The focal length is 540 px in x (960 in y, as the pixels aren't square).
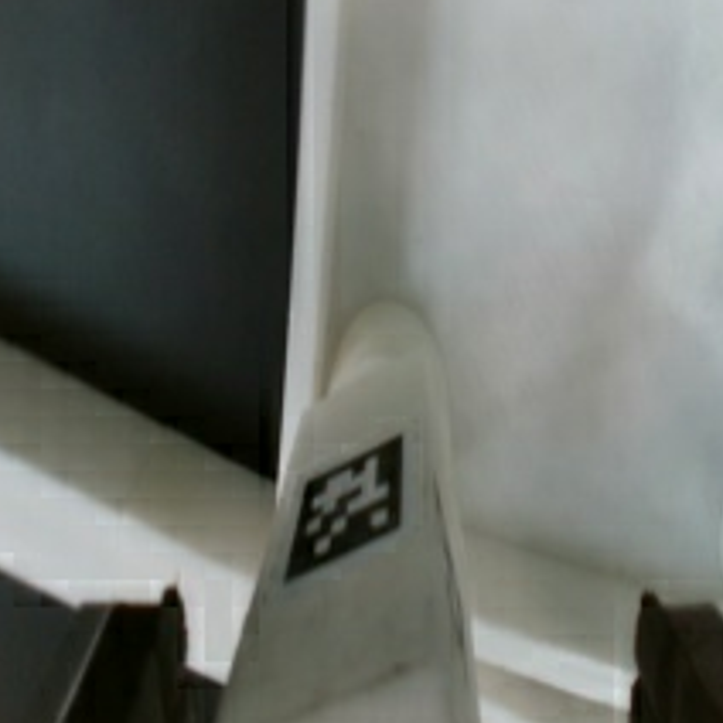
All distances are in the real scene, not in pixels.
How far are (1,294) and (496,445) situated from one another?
0.145 meters

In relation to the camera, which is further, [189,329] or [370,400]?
[189,329]

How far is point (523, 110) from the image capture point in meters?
0.136

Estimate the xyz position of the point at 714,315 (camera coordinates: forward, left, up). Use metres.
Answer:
(0.142, -0.094, 0.007)

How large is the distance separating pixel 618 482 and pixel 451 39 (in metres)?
0.085

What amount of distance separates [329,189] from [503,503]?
0.077 meters

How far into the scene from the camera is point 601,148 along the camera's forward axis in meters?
0.136

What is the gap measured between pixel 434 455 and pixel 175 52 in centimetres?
9.3

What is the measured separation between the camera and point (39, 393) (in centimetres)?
15.3

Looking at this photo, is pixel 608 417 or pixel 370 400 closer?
pixel 370 400

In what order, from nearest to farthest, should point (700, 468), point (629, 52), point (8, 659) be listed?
1. point (629, 52)
2. point (700, 468)
3. point (8, 659)

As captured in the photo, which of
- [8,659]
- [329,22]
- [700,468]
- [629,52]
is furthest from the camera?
[8,659]

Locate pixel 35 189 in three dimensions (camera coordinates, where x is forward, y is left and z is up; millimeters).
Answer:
(152, 90, 27)

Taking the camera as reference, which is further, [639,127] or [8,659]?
[8,659]

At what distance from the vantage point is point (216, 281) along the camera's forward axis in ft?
0.504

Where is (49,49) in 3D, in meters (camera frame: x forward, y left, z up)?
(0.144, 0.082, 0.046)

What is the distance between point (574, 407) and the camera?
0.151m

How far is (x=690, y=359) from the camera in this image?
0.477ft

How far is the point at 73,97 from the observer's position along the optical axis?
0.480 feet

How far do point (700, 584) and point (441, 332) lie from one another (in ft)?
0.293

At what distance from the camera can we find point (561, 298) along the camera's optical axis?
14.5 centimetres

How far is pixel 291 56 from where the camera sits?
140 millimetres

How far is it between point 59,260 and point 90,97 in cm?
2.9
